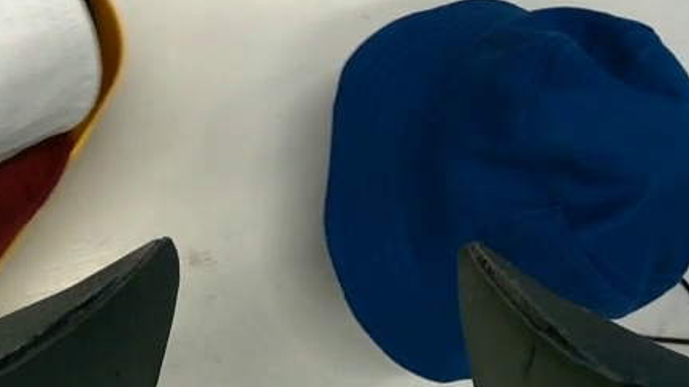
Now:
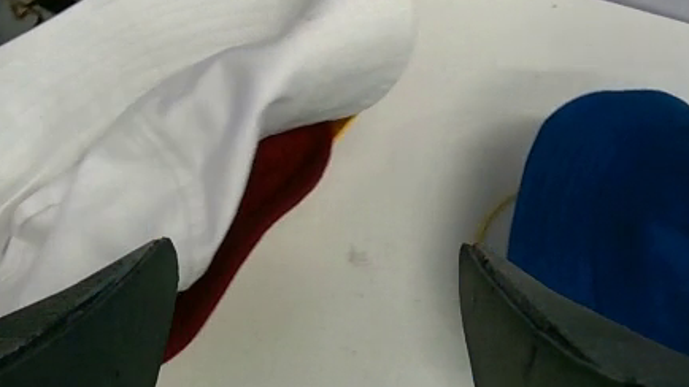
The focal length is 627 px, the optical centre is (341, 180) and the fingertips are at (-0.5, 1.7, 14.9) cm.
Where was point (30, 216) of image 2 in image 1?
out of view
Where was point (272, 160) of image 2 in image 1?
[3, 195]
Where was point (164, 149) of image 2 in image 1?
out of view
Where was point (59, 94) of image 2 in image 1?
out of view
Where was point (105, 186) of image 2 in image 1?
out of view
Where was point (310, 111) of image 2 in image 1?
out of view
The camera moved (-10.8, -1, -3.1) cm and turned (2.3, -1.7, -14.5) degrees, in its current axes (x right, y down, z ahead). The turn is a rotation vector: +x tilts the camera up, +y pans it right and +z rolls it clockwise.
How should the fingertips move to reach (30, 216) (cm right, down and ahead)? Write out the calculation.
Same point in image 1: out of view, so can't triangulate
Depth ≈ 26.5 cm
Right of the camera = (x − centre x) × depth / focal length = (30 − 341) × 26.5 / 627 = -13.1 cm
Down from the camera = (y − centre y) × depth / focal length = (216 − 180) × 26.5 / 627 = 1.5 cm
From the fingertips = (right, down, depth) − fingertips = (-13.1, 1.5, 26.5) − (-0.5, 1.7, 14.9) = (-12.6, -0.2, 11.6) cm
Between the fingers? no
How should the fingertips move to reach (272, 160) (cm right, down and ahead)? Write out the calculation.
Same point in image 1: (3, 195)
Lens distortion: small
Corrected for the turn = (3, 195) rotated by (-2.3, 1.7, 14.5) degrees = (30, 138)
Shift in x = 30 − 272 = -242 px
Pixels from centre = 30 − 341 = -311 px
Depth = (focal length × move right − pixels from centre × move ahead) / shift = (627 × (-10.8) − (-311) × (-3.1)) / (-242) = (-6771.6 − 964.1) / (-242) = -7735.7 / (-242) = 32.0 cm
Right of the camera = (x − centre x) × depth / focal length = (272 − 341) × 32.0 / 627 = -3.5 cm
Down from the camera = (y − centre y) × depth / focal length = (160 − 180) × 32.0 / 627 = -1.0 cm
From the fingertips = (right, down, depth) − fingertips = (-3.5, -1.0, 32.0) − (-0.5, 1.7, 14.9) = (-3.0, -2.7, 17.1) cm
Between the fingers? no
